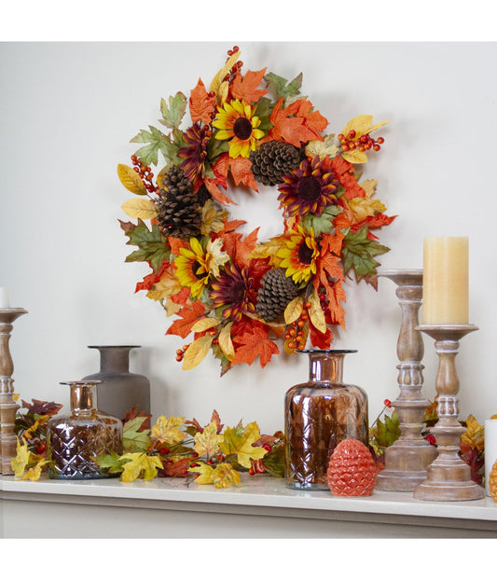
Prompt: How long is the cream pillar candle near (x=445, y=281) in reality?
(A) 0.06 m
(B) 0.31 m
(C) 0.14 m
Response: (C)

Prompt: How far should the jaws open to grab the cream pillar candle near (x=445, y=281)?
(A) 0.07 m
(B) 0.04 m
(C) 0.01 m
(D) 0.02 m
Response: (A)

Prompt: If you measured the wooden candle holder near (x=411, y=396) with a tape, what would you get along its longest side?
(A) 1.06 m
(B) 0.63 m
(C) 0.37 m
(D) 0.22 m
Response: (C)

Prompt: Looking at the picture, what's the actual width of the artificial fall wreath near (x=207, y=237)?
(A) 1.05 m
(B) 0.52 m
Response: (B)

